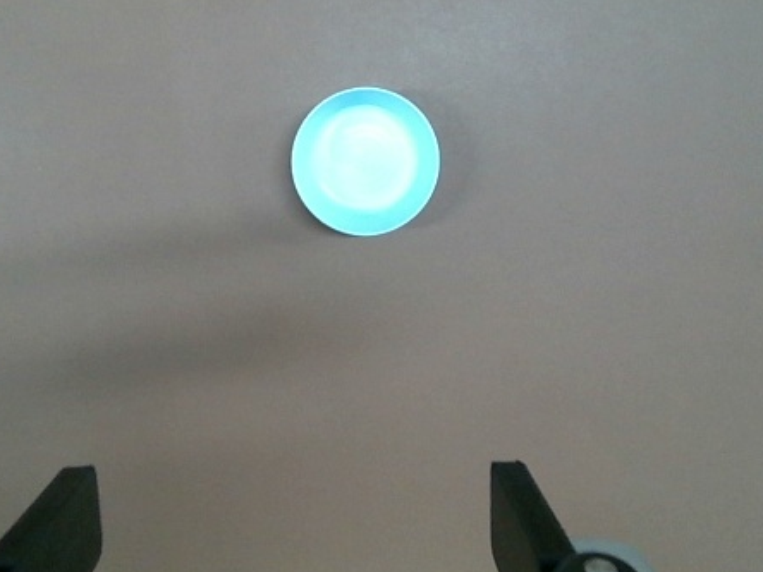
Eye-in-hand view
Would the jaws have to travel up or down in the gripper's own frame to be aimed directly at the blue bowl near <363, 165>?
Go up.
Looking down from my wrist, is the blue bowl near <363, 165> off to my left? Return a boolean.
false
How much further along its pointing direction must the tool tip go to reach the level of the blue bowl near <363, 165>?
Something like 42.1 centimeters.
